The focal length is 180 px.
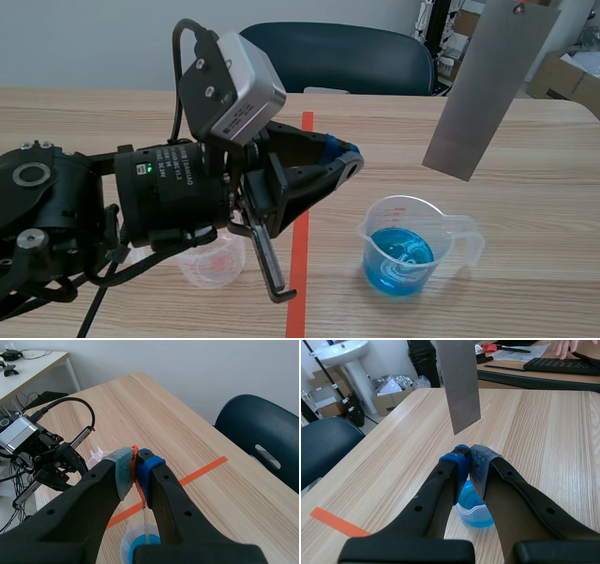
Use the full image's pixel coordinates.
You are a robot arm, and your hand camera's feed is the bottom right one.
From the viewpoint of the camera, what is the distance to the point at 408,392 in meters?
2.07

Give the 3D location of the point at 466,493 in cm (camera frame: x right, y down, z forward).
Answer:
(2.4, 6.3, 30.3)

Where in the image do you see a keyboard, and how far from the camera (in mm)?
(562,365), 541 mm

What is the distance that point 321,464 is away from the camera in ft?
1.67

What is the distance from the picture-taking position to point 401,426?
21.76 inches

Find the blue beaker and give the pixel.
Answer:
[471, 510]

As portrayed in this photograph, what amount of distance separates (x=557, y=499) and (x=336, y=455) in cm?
56.2

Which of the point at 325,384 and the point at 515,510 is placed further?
the point at 325,384

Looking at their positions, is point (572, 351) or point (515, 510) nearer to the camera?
point (515, 510)

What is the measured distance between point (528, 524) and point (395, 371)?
2643mm

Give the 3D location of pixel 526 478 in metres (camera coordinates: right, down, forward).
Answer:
(0.138, 0.043, 0.339)

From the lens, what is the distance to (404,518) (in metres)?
0.06

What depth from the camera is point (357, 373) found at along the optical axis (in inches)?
81.72

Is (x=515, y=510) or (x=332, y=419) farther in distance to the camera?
(x=332, y=419)

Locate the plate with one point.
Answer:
[460,382]

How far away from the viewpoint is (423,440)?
0.48 metres

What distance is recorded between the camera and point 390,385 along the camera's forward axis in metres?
2.16

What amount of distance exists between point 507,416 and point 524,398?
97mm

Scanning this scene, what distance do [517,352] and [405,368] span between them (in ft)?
6.41

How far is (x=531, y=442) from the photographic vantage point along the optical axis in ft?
1.31
